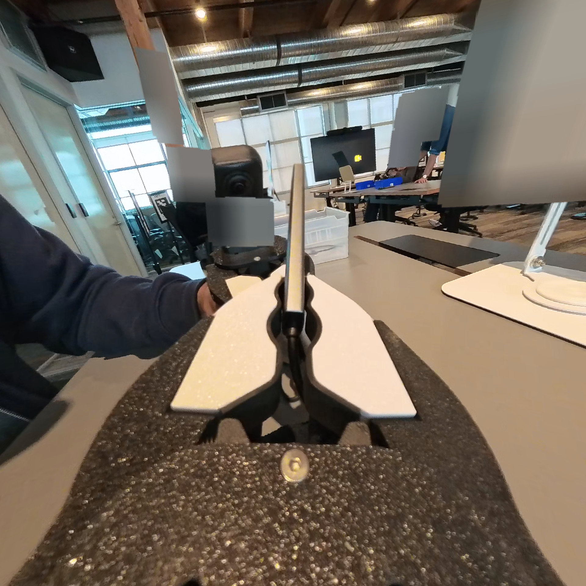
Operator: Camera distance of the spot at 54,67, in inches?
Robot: 114.9 inches
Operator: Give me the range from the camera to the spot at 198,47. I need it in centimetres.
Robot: 361.8 centimetres
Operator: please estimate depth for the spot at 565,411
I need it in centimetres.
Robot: 17.2 centimetres
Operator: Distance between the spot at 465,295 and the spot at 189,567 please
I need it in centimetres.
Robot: 38.1 centimetres
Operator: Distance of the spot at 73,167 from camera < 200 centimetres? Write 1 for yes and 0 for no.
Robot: 0
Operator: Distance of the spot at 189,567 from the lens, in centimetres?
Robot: 3.8 centimetres
